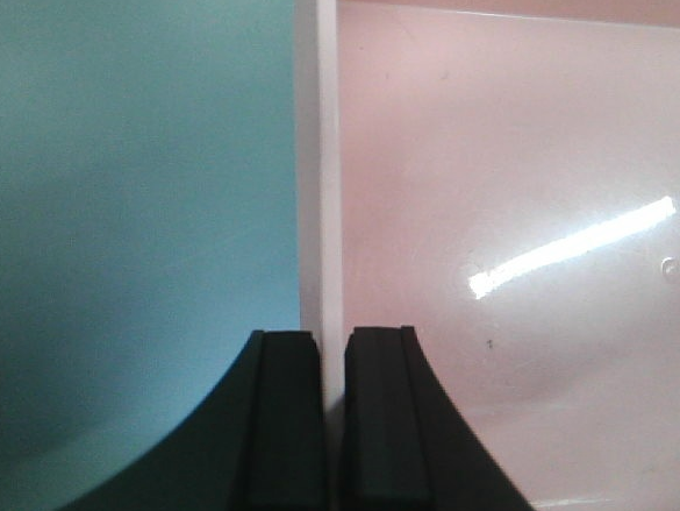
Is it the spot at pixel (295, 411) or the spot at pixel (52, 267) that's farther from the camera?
The spot at pixel (52, 267).

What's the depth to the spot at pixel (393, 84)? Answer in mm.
222 mm.

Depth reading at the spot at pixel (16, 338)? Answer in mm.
955 mm.

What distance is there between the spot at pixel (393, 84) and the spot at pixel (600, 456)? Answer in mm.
158 mm.

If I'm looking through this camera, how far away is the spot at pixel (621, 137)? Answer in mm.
228 mm.

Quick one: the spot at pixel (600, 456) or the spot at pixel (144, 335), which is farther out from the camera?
The spot at pixel (144, 335).

